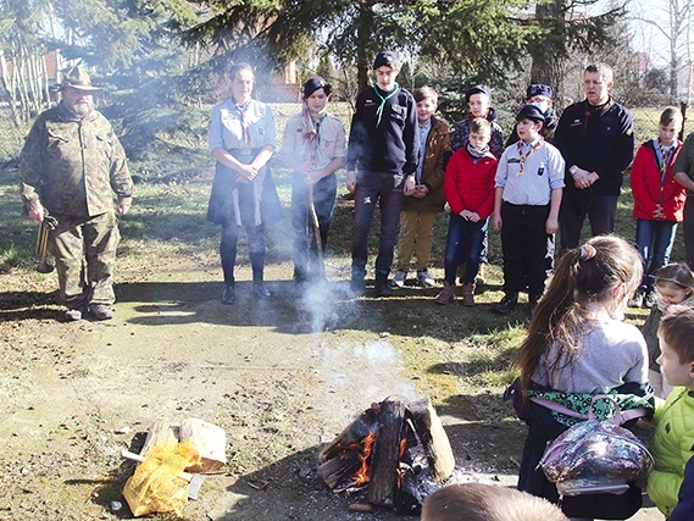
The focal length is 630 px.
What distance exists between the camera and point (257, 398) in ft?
14.7

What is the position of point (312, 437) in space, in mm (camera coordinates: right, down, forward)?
(-214, 1111, 3990)

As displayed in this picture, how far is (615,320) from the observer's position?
2.75 metres

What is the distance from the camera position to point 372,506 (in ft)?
10.9

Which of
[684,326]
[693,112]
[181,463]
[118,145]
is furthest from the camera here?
[693,112]

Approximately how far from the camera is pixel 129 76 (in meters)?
11.7

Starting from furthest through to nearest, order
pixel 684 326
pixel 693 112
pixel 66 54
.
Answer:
pixel 693 112, pixel 66 54, pixel 684 326

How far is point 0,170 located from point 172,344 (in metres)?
10.2

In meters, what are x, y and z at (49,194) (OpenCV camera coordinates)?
(-2.64, -0.58, 5.69)

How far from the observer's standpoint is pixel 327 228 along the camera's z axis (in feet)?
21.5

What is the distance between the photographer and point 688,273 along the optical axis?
3.78 metres

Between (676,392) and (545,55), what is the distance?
6.81 m

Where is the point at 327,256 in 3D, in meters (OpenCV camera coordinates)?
(-0.24, -0.05, 7.85)

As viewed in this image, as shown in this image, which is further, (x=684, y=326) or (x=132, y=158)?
(x=132, y=158)

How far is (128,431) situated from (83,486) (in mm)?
543

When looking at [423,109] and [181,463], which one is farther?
[423,109]

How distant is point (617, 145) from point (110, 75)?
9.51m

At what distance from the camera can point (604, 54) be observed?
18.6 metres

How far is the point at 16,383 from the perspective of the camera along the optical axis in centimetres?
463

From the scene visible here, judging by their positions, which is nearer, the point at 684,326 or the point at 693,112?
the point at 684,326

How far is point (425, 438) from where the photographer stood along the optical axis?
3.49 metres

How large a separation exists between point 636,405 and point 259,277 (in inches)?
175

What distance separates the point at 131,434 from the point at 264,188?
9.61ft
